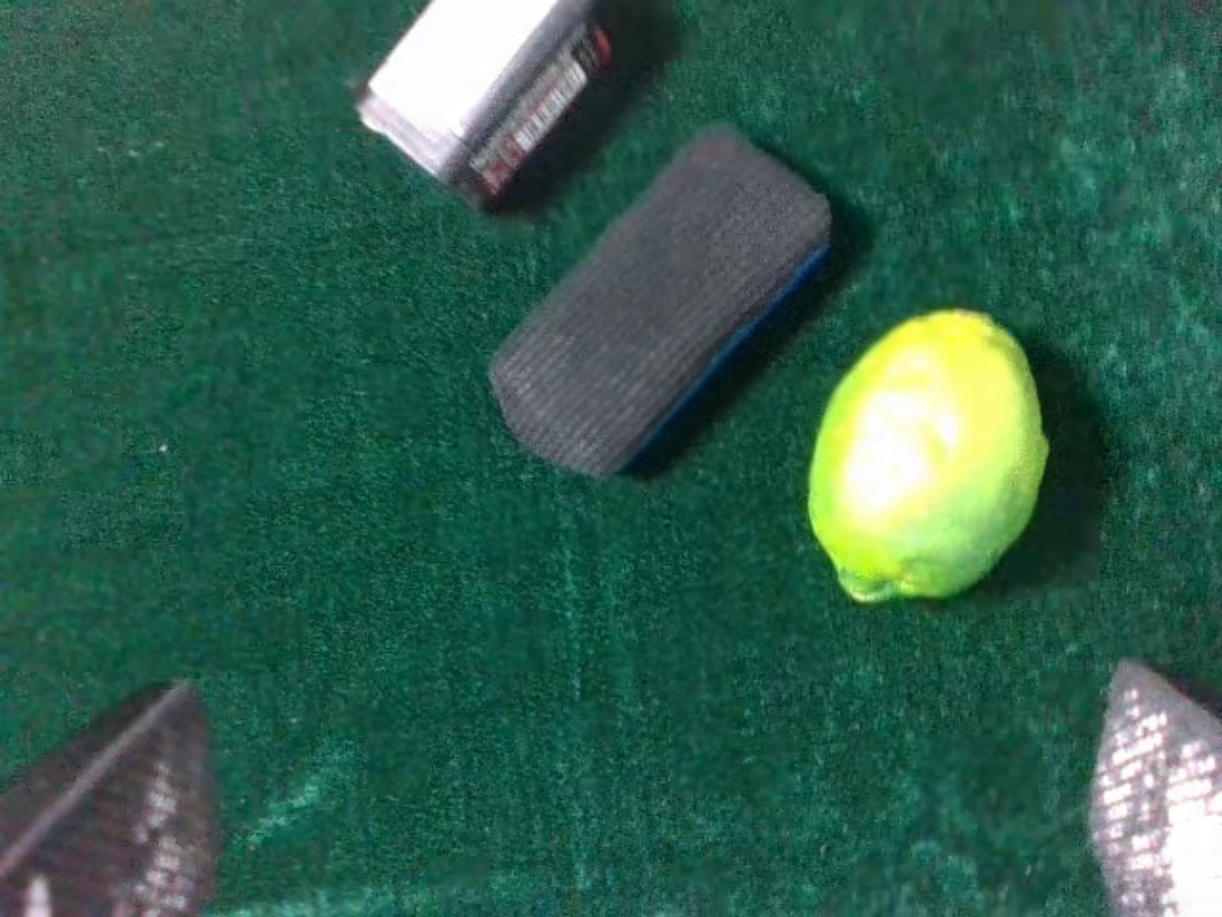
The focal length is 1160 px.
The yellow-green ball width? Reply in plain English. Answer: Looks like 6.4 cm.
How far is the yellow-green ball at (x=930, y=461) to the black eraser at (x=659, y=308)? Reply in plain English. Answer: They're about 9.7 cm apart.
